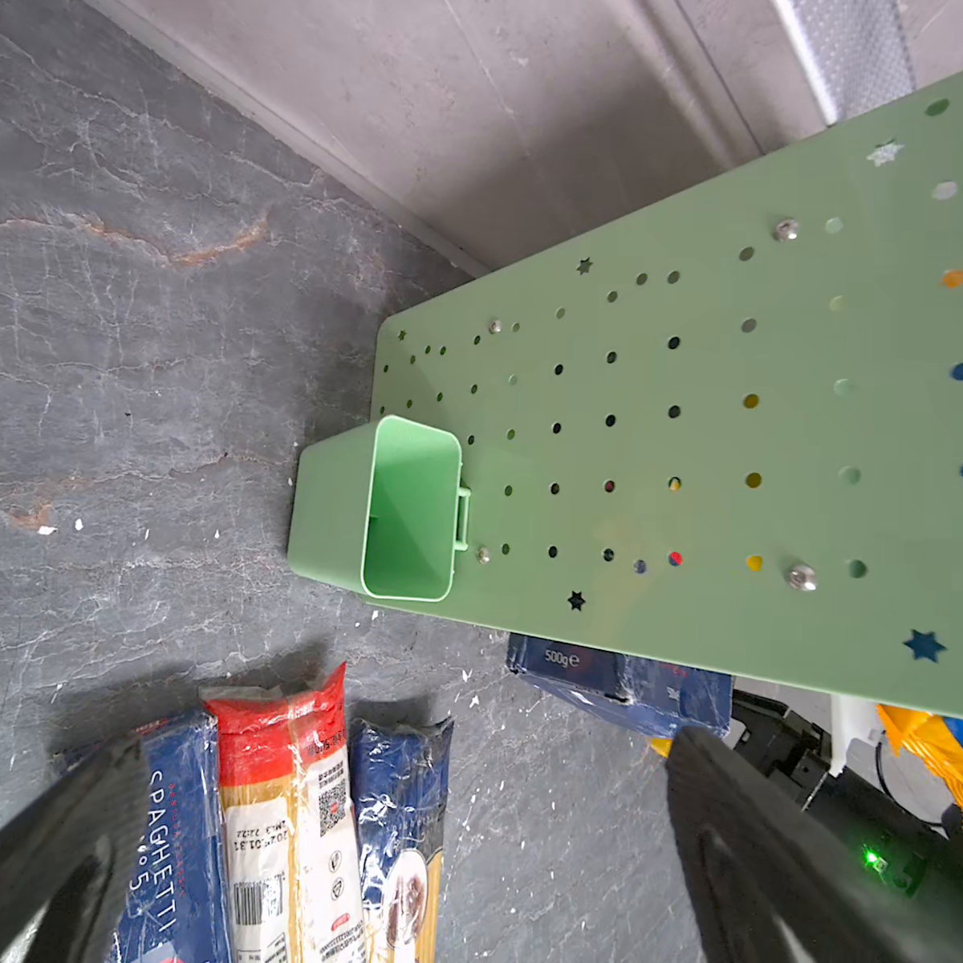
Input: tcp to the green cup seen at (408,508) along the approach axis, how far
(A) 23.3 cm (B) 36.8 cm
Output: (A) 23.3 cm
